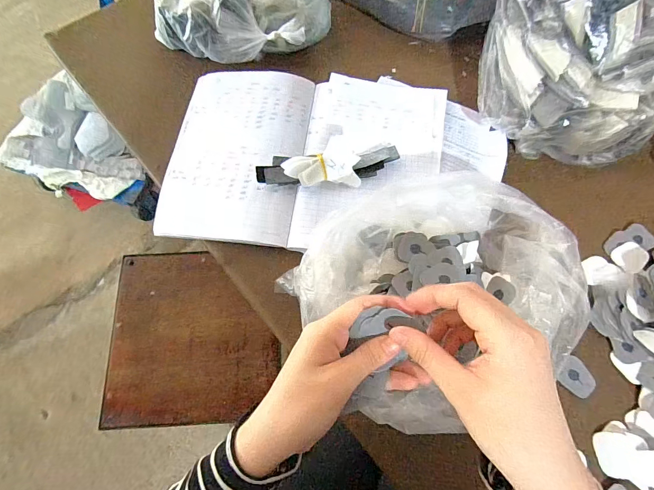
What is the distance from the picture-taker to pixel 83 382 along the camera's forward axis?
0.989 meters

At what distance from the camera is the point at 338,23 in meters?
0.515

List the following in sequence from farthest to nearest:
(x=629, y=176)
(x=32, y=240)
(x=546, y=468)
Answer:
(x=32, y=240)
(x=629, y=176)
(x=546, y=468)

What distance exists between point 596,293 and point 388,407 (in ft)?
0.926

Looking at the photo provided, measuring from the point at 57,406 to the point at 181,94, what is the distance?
0.984m

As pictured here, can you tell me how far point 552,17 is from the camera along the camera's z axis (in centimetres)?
34.7

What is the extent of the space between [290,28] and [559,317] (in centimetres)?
46.0

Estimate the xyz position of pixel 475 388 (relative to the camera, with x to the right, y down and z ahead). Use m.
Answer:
(0.090, 0.087, 0.204)

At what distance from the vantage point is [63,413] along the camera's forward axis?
3.142 feet

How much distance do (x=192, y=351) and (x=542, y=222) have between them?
21.50 inches

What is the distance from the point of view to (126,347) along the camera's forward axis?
0.576m

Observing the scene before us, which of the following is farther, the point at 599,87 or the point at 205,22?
the point at 205,22

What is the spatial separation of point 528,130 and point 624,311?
8.80 inches

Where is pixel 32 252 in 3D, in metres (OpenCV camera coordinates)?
(-0.962, 0.024, 1.109)

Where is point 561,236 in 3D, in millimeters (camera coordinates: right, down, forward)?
(230, -8, 329)

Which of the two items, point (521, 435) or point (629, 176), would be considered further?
point (629, 176)

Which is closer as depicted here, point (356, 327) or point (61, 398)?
point (356, 327)

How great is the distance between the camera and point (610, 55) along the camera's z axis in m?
0.338

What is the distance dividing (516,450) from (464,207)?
25.5cm

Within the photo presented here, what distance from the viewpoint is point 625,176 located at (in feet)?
1.425

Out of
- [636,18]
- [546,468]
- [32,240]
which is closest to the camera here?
[546,468]

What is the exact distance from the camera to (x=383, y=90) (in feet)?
1.558

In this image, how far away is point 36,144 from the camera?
1.004 metres
